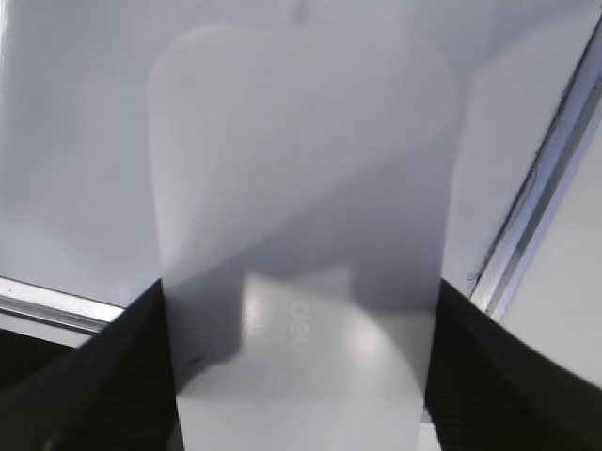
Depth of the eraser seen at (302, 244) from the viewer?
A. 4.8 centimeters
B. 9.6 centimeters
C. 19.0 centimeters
B.
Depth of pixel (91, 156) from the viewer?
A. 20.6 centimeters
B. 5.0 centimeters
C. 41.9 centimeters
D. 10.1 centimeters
A.
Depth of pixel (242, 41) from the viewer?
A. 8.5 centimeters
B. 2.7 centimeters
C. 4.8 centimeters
A.
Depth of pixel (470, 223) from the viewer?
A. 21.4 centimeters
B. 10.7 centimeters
A.
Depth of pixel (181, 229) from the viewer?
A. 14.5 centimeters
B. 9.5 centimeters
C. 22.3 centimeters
B.
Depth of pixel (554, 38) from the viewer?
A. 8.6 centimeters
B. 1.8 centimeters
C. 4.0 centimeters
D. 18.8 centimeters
D.
